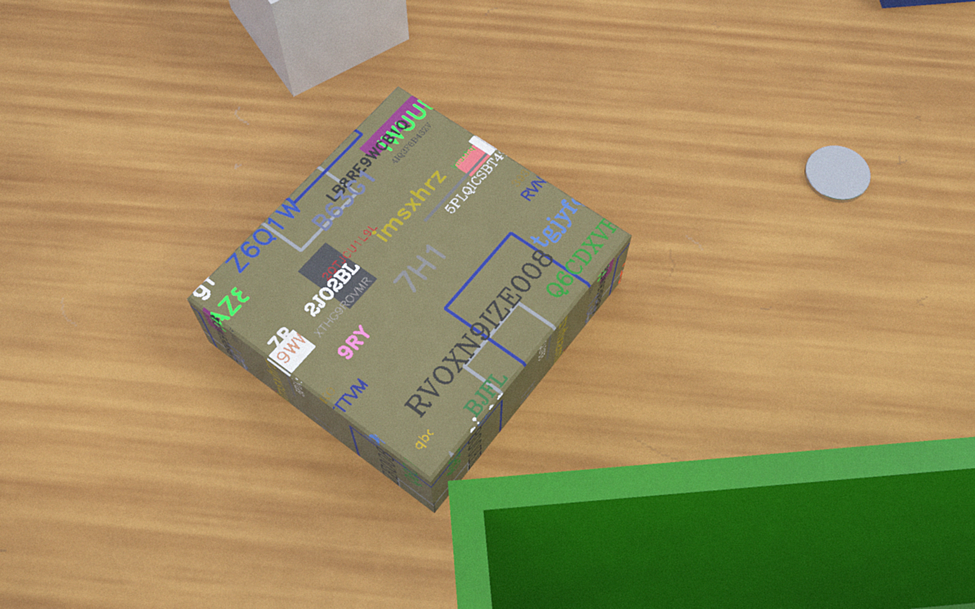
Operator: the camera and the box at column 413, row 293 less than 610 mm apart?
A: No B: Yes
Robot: B: Yes
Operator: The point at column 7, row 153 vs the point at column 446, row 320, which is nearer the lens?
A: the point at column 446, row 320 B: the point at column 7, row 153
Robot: A: the point at column 446, row 320
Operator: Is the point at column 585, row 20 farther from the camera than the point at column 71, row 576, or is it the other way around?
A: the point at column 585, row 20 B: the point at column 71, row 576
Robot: A: the point at column 585, row 20
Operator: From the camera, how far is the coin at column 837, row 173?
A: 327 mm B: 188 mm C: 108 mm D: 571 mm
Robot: A: 327 mm
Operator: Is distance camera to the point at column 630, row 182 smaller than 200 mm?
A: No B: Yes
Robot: A: No
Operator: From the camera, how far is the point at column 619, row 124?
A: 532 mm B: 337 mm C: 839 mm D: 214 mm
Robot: B: 337 mm
